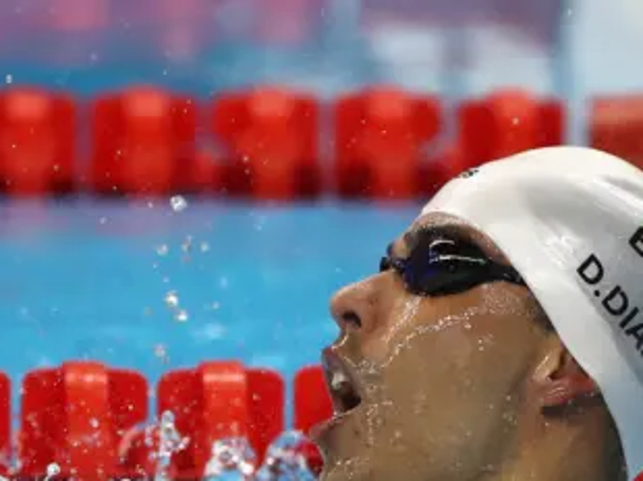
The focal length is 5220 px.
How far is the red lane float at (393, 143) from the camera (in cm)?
1328.9
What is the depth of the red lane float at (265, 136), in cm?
1334.4
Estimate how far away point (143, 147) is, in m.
13.30
